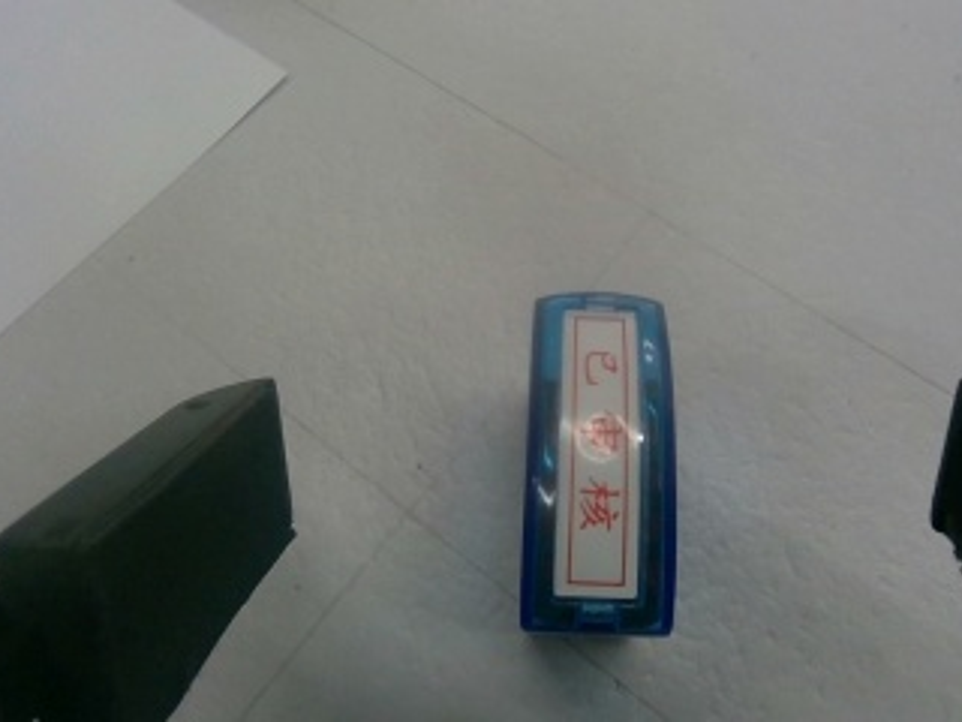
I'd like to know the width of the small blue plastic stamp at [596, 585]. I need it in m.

0.019

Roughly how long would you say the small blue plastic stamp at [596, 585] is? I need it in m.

0.046

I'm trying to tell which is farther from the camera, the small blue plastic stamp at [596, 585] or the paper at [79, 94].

paper

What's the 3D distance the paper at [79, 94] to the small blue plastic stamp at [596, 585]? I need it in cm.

19.7

